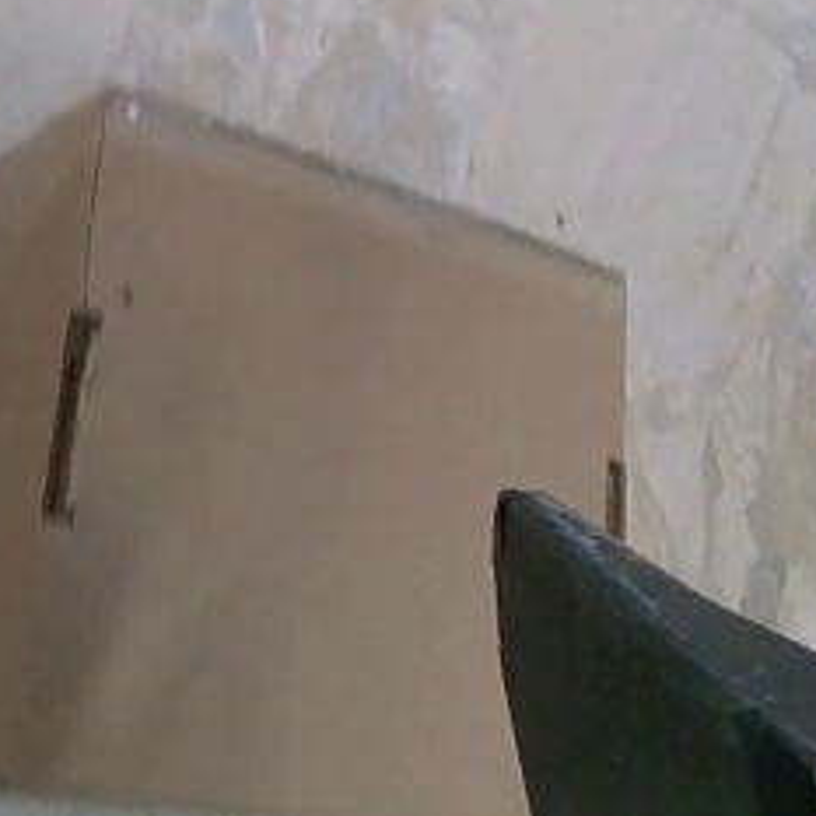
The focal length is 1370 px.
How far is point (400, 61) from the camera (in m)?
0.322
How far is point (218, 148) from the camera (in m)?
0.213
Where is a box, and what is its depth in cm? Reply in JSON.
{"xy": [239, 383], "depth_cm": 20.6}
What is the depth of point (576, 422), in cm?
24.0
